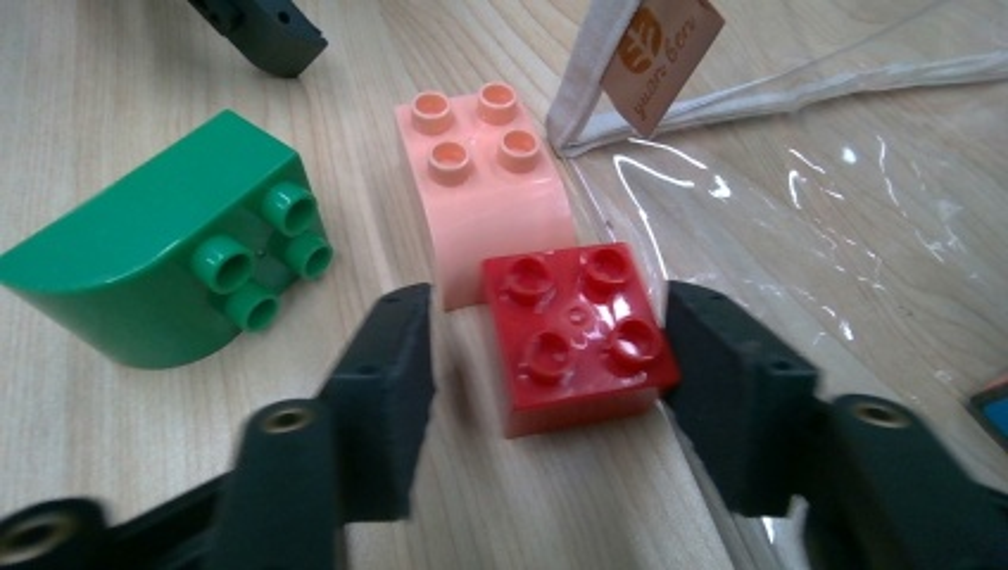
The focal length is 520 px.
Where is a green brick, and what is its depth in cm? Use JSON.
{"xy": [158, 269], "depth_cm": 8.5}
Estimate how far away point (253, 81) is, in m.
0.152
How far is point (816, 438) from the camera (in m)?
0.064
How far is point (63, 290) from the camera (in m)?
0.080
